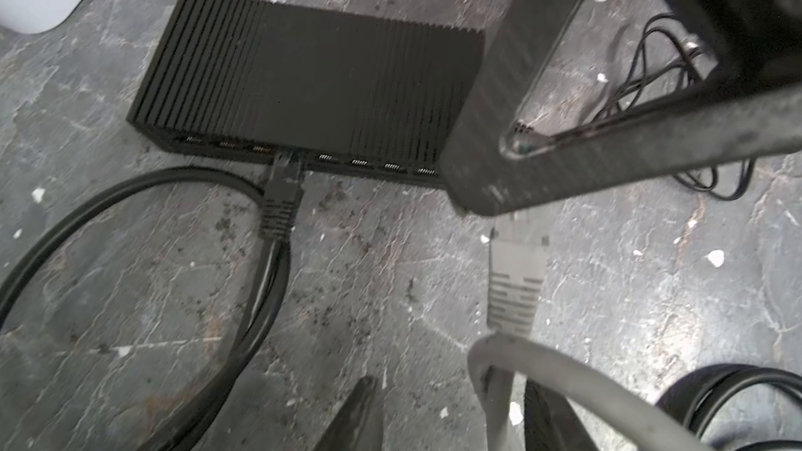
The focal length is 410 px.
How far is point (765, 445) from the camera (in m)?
0.150
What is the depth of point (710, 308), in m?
0.177
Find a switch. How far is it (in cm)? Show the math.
Location: (308, 82)
Edge pixels: (295, 152), (316, 8)
Apparent size = √((316 − 295)² + (152 − 8)²) = 146 px
Real size ≈ 6.6 cm
Depth = focal length × real size ÷ apparent size = 410 × 6.6 ÷ 146 = 18.5 cm
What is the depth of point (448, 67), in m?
0.179
